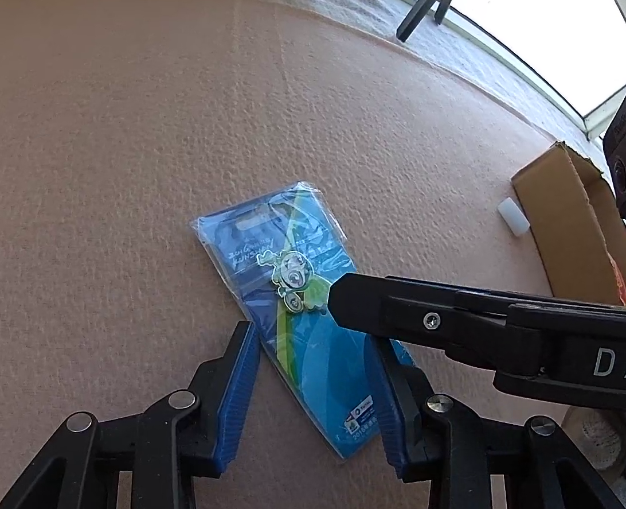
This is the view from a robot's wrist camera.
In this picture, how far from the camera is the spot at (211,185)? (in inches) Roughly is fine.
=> 6 inches
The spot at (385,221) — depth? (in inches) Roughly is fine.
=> 7 inches
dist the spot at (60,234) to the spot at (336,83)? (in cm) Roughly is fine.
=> 19 centimeters
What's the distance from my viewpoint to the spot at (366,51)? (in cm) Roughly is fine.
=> 27 centimeters
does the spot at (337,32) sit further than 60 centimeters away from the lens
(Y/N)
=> N
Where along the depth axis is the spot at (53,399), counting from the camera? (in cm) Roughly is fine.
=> 9 centimeters
